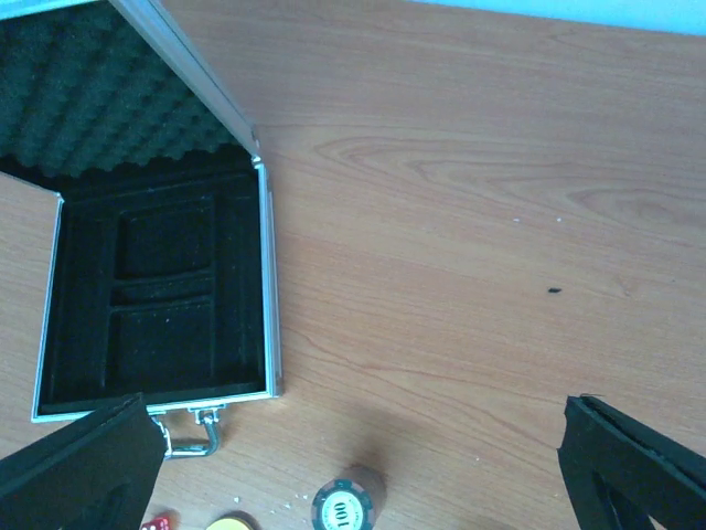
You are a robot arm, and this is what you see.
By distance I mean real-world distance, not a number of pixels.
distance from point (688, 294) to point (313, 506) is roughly 32.6 cm
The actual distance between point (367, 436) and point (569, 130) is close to 32.5 cm.
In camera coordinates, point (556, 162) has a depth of 38.8 cm.
